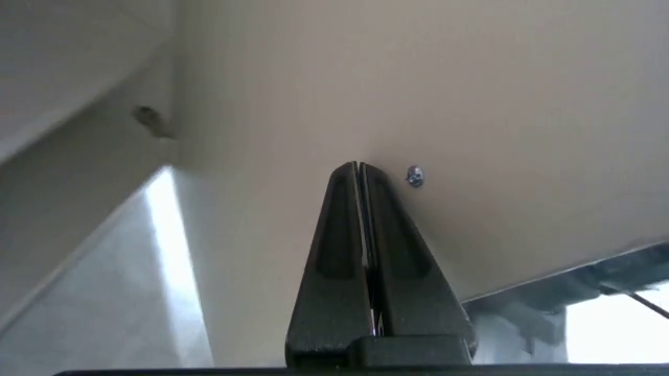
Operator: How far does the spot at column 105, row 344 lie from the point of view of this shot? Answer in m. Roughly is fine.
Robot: approximately 0.64 metres
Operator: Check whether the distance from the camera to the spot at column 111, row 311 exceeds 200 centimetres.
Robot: no
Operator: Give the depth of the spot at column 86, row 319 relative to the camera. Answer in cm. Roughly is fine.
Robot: approximately 64 centimetres
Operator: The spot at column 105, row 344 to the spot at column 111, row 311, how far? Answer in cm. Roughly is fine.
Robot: approximately 6 centimetres
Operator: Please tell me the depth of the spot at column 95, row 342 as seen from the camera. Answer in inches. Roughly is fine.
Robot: approximately 25 inches
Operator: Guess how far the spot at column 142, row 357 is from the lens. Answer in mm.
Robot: approximately 664 millimetres
